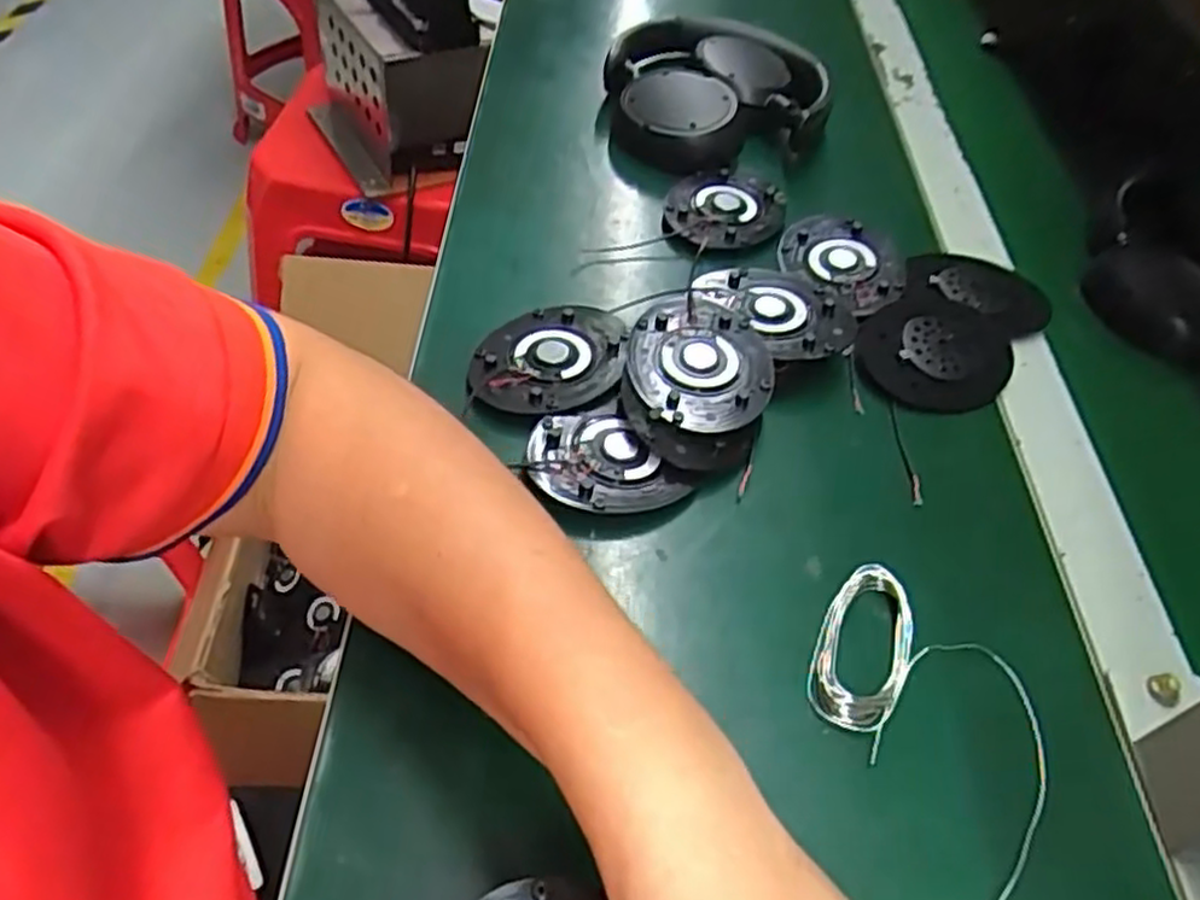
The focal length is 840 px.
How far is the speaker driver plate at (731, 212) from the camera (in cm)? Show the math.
Edge pixels: (662, 212), (786, 210)
Actual size: about 7.4 cm
Apparent size = sqrt((786 - 662)^2 + (212 - 210)^2) = 124 px
Distance = focal length * actual size / apparent size = 840 * 7.4 / 124 = 50.1 cm
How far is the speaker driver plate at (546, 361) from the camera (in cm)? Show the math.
Edge pixels: (467, 372), (623, 350)
Actual size: about 7.7 cm
Apparent size = sqrt((623 - 467)^2 + (372 - 350)^2) = 158 px
Distance = focal length * actual size / apparent size = 840 * 7.7 / 158 = 40.9 cm
